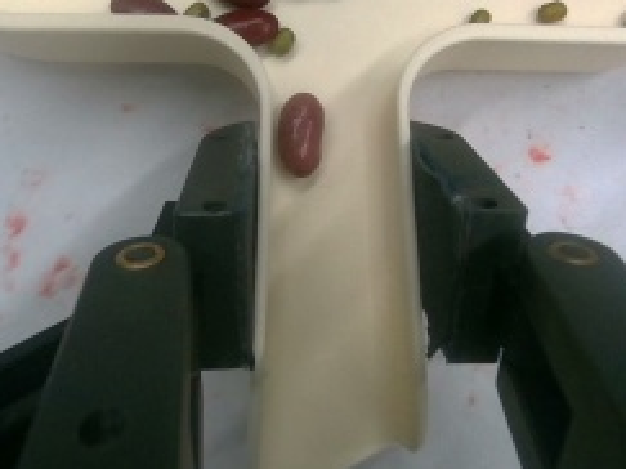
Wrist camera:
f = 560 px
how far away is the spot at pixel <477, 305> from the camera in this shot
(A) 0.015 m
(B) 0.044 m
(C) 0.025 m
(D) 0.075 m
D
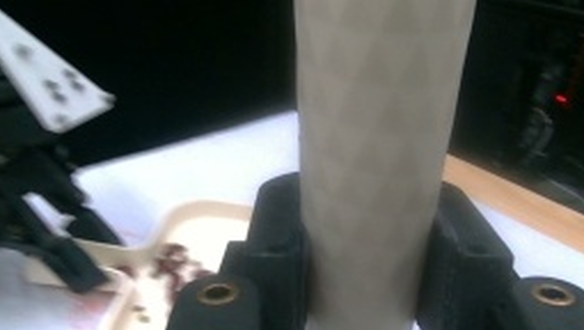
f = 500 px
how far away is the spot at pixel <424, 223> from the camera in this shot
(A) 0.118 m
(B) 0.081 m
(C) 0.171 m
B
